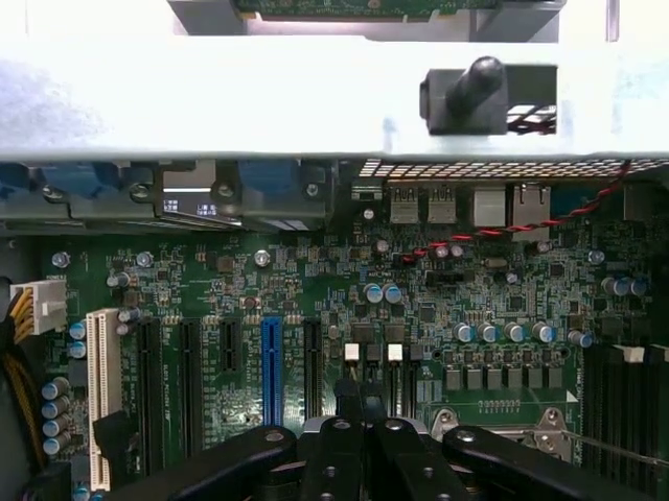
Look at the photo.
**Question:** Depth to pixel (475,276), please. Use centimeters. A rough figure will do. Leave out the unit.
**Answer:** 21

**Question:** Ranking pixel (477,444) and pixel (387,191) by distance from the camera, which comes out farther?
**Answer:** pixel (387,191)

**Question:** What depth would a depth sensor at the camera report for pixel (247,414), in centimeters? A rough figure will do. Leave out the unit.
**Answer:** 21

**Question:** Tell me how far it is between the case at (209,94) and pixel (254,438). Use centimeters. A rough figure will do. Leave out the unit.
**Answer:** 7

